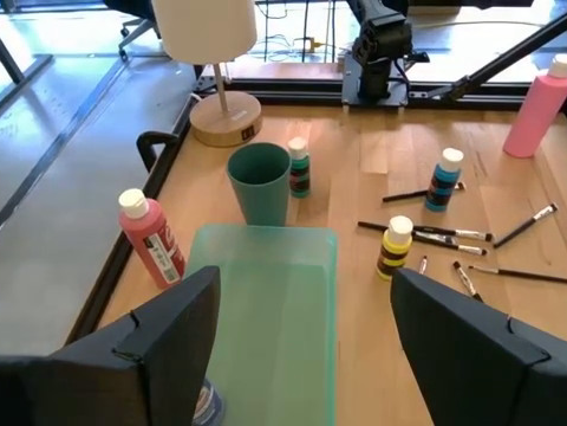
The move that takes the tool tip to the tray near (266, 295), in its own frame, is 0.6 inches to the left, 8.6 inches down and 13.8 inches forward.
